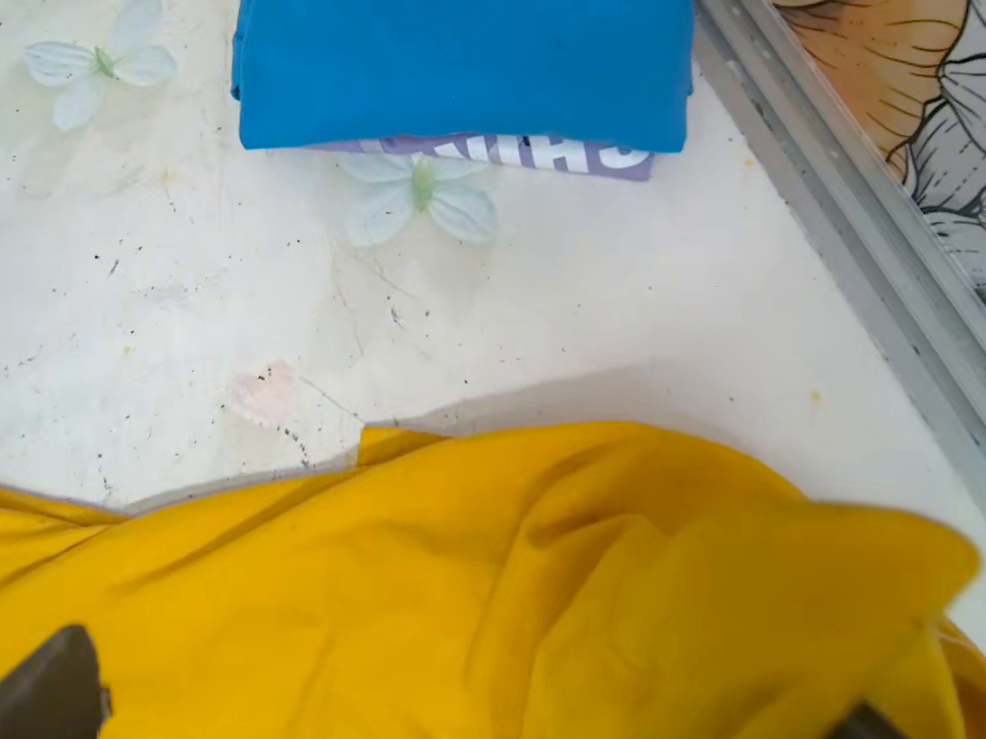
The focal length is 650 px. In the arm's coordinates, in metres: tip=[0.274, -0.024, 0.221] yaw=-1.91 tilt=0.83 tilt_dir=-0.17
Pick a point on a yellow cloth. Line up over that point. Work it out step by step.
Yellow cloth: pixel (443, 590)
Going straight down, the gripper lands at: (491, 581)
Error right in the picture ≈ -0.021 m
Error up in the picture ≈ -0.004 m
Picture right, in the arm's axes = (cos(yaw), sin(yaw)) = (cos(-1.91), sin(-1.91)) = (-0.333, -0.943)
Picture up, in the arm's axes = (-sin(yaw), cos(yaw)) = (0.943, -0.333)
Move = error right * picture right + error up * picture up = -0.021 * (-0.333, -0.943) + (-0.004) * (0.943, -0.333) = (0.003, 0.021) m
New position = tip + move = (0.274, -0.024) + (0.003, 0.021) = (0.277, -0.003) m
Distance to move = sqrt(0.003^2 + 0.021^2) = 0.021 m
Already lined up (within 0.02 m)? 0.021 >= 0.02, so no
